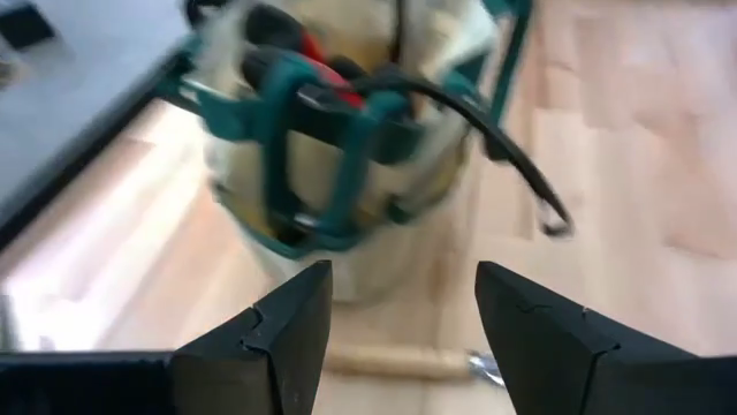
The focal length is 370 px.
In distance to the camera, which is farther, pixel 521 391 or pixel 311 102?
pixel 311 102

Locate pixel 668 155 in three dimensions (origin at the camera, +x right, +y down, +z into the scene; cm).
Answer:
(24.9, -4.7, 31.0)

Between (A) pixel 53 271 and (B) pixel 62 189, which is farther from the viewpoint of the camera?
(B) pixel 62 189

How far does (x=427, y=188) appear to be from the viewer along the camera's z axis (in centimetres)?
17.9

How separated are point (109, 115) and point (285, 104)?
339mm

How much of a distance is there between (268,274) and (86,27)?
3296 mm

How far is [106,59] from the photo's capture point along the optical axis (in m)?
2.308

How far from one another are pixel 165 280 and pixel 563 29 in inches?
19.64

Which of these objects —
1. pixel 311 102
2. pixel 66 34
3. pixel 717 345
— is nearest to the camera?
pixel 311 102

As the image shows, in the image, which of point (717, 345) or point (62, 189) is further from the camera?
point (62, 189)

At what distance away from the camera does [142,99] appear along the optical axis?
40.4 centimetres

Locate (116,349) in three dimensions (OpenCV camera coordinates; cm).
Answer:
(-16.7, 9.1, 24.1)

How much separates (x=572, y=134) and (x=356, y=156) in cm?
27.4

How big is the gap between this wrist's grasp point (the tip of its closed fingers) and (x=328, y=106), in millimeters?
68

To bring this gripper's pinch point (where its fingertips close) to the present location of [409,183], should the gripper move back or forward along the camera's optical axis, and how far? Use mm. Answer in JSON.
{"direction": "forward", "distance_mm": 61}

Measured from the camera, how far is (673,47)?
0.405m

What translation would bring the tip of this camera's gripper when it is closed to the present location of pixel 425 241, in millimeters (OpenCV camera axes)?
(30, 4, 169)

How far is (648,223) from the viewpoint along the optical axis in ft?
0.887

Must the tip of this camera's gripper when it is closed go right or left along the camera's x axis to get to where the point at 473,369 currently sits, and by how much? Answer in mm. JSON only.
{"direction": "right", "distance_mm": 48}

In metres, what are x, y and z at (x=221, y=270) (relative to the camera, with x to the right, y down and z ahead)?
(-0.110, 0.044, 0.272)

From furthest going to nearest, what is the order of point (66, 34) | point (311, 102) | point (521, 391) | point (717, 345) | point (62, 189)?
1. point (66, 34)
2. point (62, 189)
3. point (717, 345)
4. point (311, 102)
5. point (521, 391)

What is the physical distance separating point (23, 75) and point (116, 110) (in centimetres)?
278.7

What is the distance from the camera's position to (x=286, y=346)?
67 millimetres

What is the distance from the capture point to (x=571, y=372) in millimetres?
64

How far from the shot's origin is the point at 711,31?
41.6 cm

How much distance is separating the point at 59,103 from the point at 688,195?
2752 millimetres

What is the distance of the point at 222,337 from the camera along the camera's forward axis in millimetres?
63
